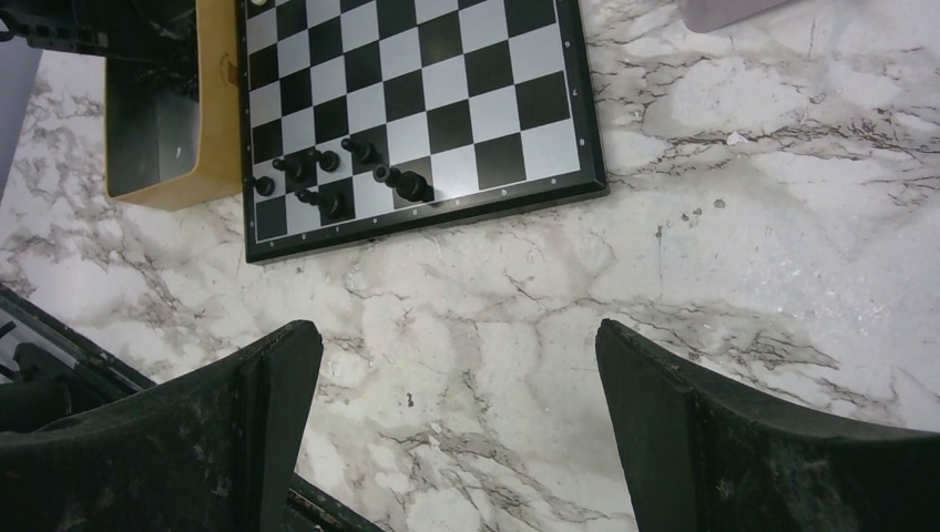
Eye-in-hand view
forward gap from the jaw tips along the tool axis to the black pawn near x=263, y=183: 21.1 cm
the black pawn near x=263, y=183 horizontal side vs hand: left
left or right from the gripper to the board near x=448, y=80: left
